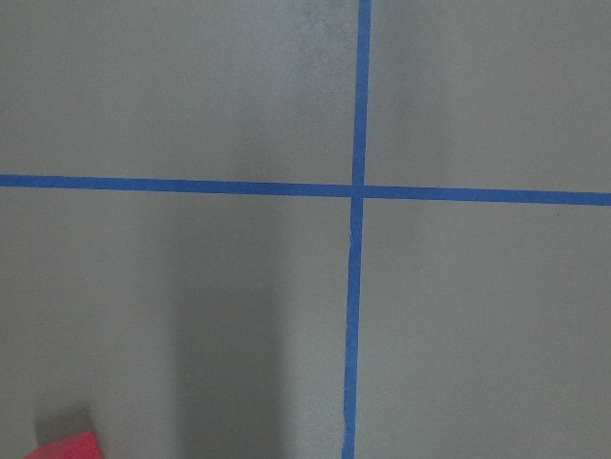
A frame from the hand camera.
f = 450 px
**What depth would a depth sensor at the camera report for pixel 161,286?**
I'd say 14.6 in.

**Compute the depth of pixel 569,141 in camera coordinates.**
Its depth is about 14.1 in.

**Straight-line distance, pixel 569,141 to pixel 161,286?**
13.9 in

**Could you estimate how far pixel 554,78 is from the camera?**
That's 14.2 in.

**distance camera pixel 13,71**
14.8 in.

